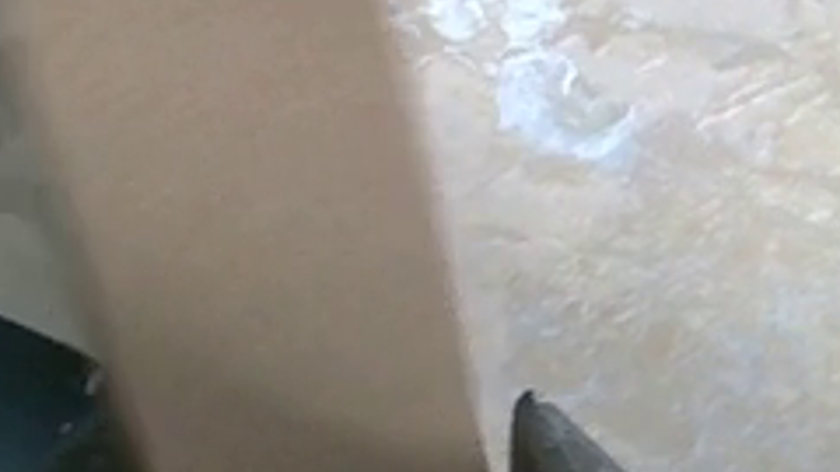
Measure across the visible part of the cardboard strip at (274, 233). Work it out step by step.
Real size ≈ 2.9 cm
Opposite edges: (81, 275), (430, 200)
Apparent size = √((430 − 81)² + (275 − 200)²) = 357 px
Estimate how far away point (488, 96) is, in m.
0.260
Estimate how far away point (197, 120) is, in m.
0.107
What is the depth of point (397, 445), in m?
0.119
